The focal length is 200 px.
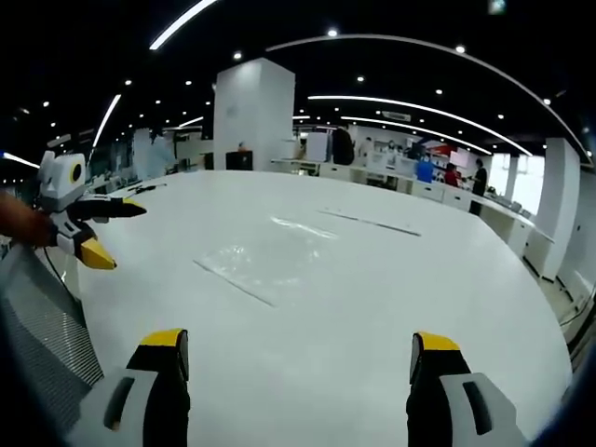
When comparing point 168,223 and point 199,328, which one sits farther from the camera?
point 168,223

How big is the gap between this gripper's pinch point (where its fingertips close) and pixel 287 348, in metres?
0.075

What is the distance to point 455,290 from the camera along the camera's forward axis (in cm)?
24.8

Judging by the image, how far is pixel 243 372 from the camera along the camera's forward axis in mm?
141

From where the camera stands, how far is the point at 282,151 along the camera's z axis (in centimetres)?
232.4

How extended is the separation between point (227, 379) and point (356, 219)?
48.0cm

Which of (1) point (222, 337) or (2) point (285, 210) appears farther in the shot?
(2) point (285, 210)

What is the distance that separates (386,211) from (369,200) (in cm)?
14.3

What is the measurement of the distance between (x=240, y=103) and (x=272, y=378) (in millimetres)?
2683

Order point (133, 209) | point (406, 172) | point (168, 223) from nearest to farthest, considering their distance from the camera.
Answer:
point (133, 209) → point (168, 223) → point (406, 172)

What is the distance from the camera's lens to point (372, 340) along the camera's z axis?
0.594 ft

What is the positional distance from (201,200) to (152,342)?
2.127ft

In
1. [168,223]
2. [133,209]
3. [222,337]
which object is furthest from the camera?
[168,223]

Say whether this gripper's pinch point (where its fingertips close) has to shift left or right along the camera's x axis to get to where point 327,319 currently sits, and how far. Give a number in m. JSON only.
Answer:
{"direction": "right", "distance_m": 0.022}

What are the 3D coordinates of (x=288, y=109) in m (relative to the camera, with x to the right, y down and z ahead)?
(-0.147, -1.792, 2.383)

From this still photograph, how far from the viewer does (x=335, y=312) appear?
0.724 feet

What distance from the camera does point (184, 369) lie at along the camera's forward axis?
6.7 cm

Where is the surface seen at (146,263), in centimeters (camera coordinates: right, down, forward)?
(-26.9, 4.9, 27.1)

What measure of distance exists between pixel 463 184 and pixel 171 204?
4.755m

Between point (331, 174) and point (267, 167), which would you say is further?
point (267, 167)

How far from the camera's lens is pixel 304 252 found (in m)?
0.347

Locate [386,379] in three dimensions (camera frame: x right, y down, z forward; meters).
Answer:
(0.083, 0.135, 0.135)

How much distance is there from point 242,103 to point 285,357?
2.645 m

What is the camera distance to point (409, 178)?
1886 millimetres

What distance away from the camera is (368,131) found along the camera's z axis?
4.596 meters

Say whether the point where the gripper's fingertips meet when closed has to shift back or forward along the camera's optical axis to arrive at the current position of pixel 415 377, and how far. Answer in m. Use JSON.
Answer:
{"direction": "back", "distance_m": 0.067}

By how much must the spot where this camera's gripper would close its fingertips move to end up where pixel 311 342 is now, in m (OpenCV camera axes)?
(0.002, 0.054, 0.053)
